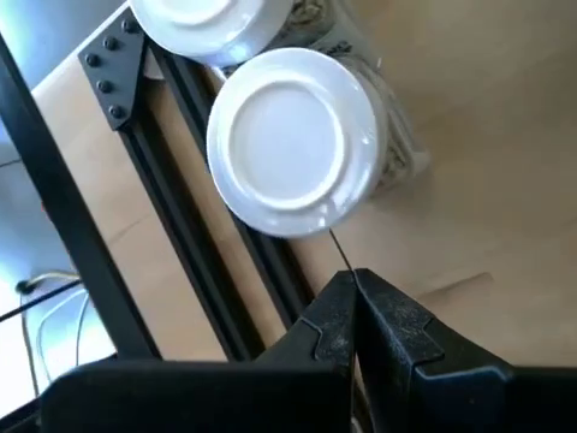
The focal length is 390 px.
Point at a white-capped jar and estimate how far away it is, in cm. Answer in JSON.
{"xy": [311, 146], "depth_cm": 9.0}
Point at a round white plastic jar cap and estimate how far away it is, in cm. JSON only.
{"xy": [218, 31], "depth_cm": 9.3}
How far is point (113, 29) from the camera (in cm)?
25.6
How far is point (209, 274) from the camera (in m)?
0.271
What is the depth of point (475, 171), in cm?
17.6
